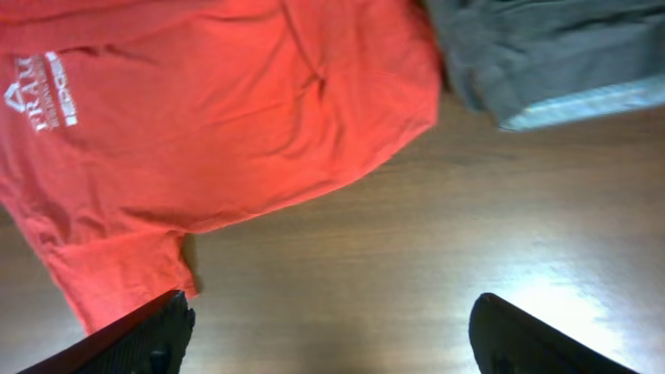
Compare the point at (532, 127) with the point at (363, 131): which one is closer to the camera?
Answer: point at (532, 127)
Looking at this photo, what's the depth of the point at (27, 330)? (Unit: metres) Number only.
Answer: 0.495
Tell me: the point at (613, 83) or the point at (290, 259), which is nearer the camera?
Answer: point at (613, 83)
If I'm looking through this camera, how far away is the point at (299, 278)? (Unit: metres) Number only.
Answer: 0.431
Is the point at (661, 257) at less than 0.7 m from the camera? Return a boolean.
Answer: True
